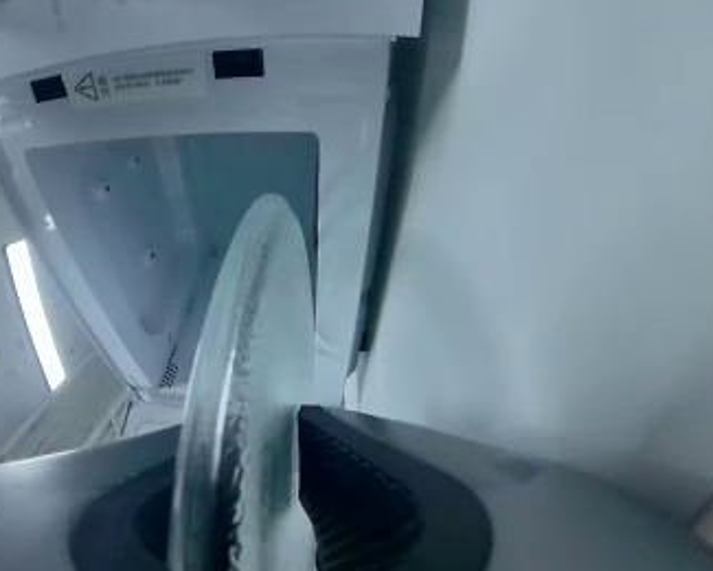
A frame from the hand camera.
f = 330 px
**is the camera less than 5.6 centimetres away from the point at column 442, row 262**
no

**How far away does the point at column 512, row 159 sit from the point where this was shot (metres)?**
About 0.076 metres from the camera.

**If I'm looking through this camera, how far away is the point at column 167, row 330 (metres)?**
It's roughly 0.351 metres from the lens.

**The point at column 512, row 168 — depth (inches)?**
3.0 inches, roughly.

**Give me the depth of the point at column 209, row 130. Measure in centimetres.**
It's roughly 13.3 centimetres from the lens.

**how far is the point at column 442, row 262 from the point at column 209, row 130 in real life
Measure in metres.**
The distance is about 0.118 metres.

